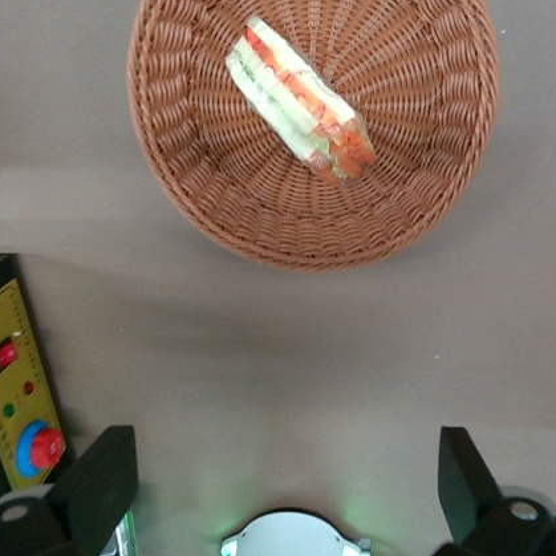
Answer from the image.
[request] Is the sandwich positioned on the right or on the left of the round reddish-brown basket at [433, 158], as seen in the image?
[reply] left
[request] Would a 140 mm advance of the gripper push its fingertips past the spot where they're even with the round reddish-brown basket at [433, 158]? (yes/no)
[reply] no
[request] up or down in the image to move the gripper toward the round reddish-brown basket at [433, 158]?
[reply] up
